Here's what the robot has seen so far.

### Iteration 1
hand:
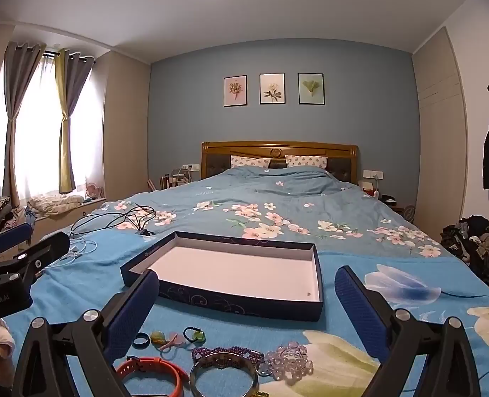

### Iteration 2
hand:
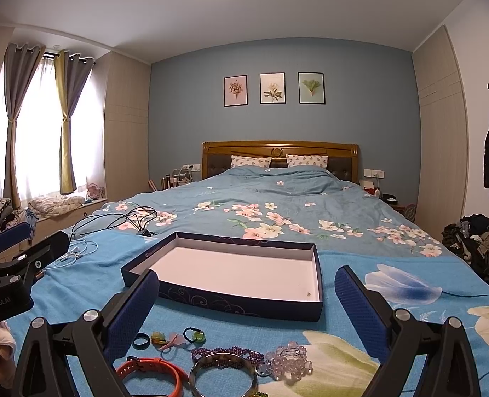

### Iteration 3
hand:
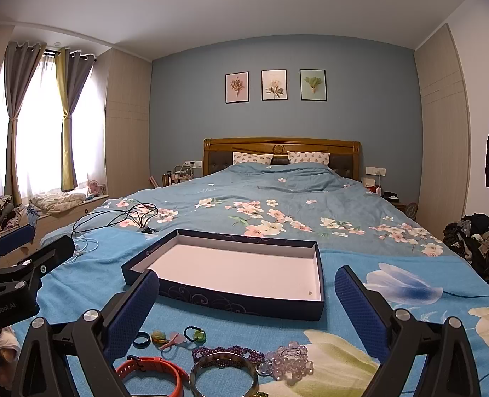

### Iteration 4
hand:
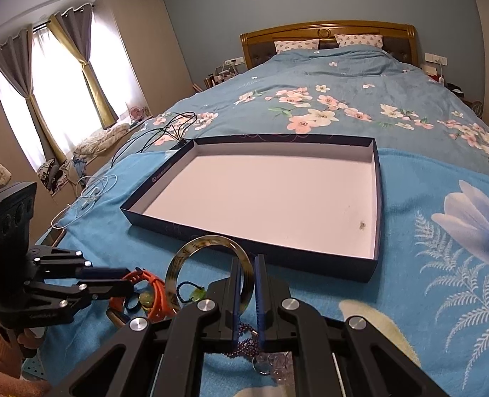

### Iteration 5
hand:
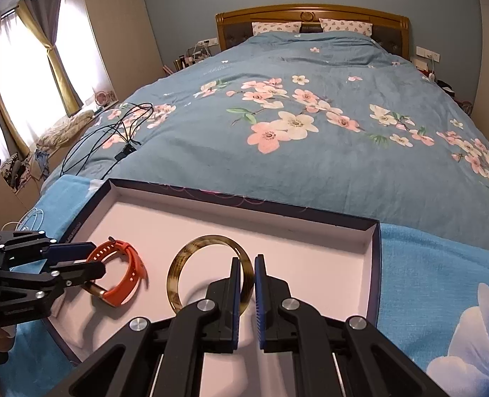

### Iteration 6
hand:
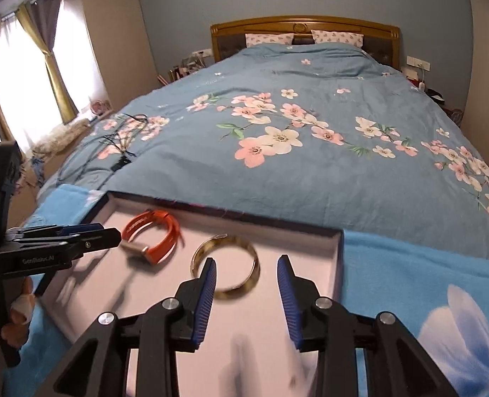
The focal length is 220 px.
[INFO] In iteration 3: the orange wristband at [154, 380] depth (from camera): 14 cm
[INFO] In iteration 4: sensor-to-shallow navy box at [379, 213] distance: 15 cm
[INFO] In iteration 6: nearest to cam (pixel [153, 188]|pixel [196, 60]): Pixel [153, 188]
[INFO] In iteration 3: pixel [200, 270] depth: 35 cm
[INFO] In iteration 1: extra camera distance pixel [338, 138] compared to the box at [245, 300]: 195 cm
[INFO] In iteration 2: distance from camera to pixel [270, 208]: 103 cm
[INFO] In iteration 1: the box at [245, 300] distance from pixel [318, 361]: 11 cm
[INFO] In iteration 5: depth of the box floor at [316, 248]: 16 cm
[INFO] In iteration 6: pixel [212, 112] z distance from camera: 55 cm
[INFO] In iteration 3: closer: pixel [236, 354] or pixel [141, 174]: Pixel [236, 354]
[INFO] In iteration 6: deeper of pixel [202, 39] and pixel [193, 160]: Pixel [202, 39]
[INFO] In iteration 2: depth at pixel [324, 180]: 184 cm
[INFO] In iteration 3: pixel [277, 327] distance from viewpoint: 22 cm
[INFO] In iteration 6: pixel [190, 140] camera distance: 48 cm
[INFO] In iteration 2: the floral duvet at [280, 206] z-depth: 108 cm
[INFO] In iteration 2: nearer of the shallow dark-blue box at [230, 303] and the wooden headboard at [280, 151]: The shallow dark-blue box
